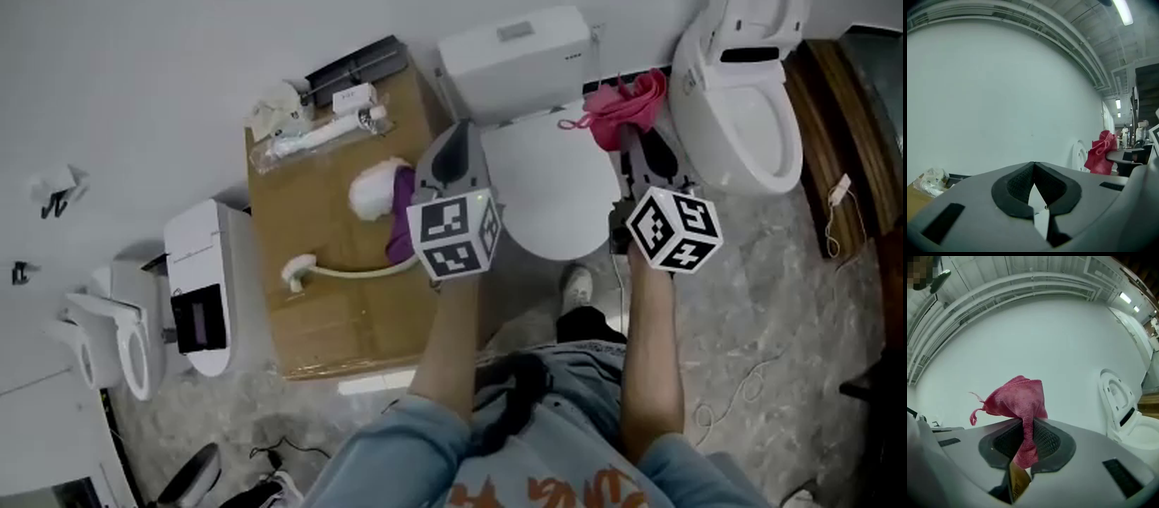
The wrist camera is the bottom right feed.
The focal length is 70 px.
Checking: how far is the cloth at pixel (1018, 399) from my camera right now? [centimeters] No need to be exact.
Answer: 10 centimeters
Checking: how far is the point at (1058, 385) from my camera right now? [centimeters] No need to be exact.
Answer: 66 centimeters
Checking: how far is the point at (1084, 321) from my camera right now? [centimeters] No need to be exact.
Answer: 81 centimeters
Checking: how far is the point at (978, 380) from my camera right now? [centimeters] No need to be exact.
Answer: 70 centimeters
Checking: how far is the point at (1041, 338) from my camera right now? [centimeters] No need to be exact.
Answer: 76 centimeters
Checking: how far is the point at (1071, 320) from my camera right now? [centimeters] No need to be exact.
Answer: 81 centimeters
